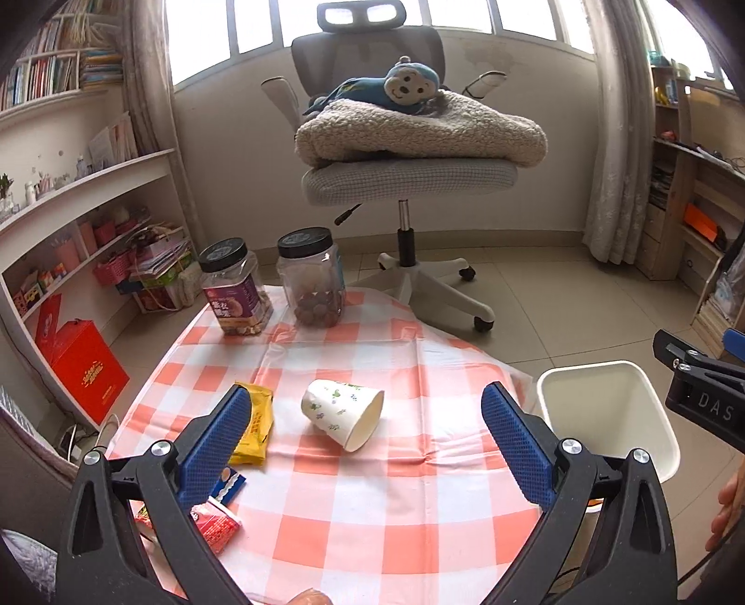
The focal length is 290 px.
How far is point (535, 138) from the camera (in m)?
0.474
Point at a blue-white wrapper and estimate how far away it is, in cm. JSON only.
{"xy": [228, 487], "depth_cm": 26.4}
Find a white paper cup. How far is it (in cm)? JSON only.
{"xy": [342, 412], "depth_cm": 30.6}
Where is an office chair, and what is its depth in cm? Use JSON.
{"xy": [410, 177], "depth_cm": 48.2}
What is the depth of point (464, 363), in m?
0.404
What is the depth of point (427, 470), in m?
0.279
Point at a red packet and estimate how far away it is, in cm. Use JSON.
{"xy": [217, 526], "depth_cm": 20.4}
